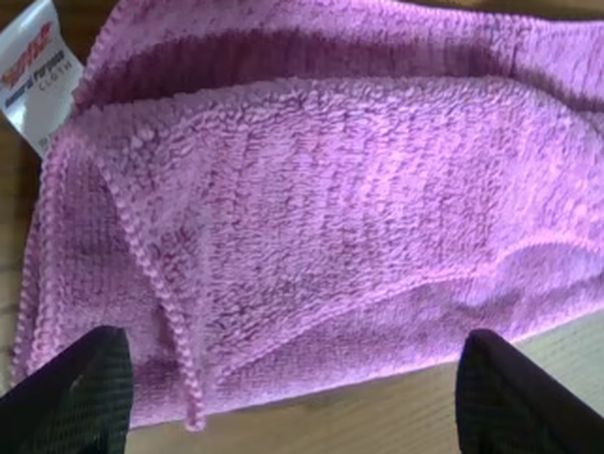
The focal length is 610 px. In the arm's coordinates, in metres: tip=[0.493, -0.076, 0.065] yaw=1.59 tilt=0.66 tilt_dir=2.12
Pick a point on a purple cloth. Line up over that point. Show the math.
Purple cloth: pixel (352, 168)
Where the gripper would land: (154, 261)
Gap right in the image ≈ 0.057 m
Gap up in the image ≈ 0.016 m
Image right, in the arm's axes = (cos(yaw), sin(yaw)) = (cos(1.59), sin(1.59)) = (-0.019, 1.000)
Image up, in the arm's axes = (-sin(yaw), cos(yaw)) = (-1.000, -0.019)
Move = gap right × image right + gap up × image up = 0.057 × (-0.019, 1.000) + 0.016 × (-1.000, -0.019) = (-0.017, 0.057) m
New position = tip + move = (0.493, -0.076) + (-0.017, 0.057) = (0.476, -0.019) m
Length of the move = √((-0.017)² + 0.057²) = 0.059 m
Lined up already (within 0.02 m)? 0.059 ≥ 0.02, so no
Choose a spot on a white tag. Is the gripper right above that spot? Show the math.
White tag: pixel (27, 66)
Where the gripper would land: (154, 261)
Gap right in the image ≈ -0.021 m
Gap up in the image ≈ 0.043 m
Image right, in the arm's axes = (cos(yaw), sin(yaw)) = (cos(1.59), sin(1.59)) = (-0.019, 1.000)
Image up, in the arm's axes = (-sin(yaw), cos(yaw)) = (-1.000, -0.019)
Move = gap right × image right + gap up × image up = -0.021 × (-0.019, 1.000) + 0.043 × (-1.000, -0.019) = (-0.043, -0.022) m
New position = tip + move = (0.493, -0.076) + (-0.043, -0.022) = (0.450, -0.098) m
Length of the move = √((-0.043)² + (-0.022)²) = 0.048 m
Lined up (within 0.02 m)? 0.048 ≥ 0.02, so no
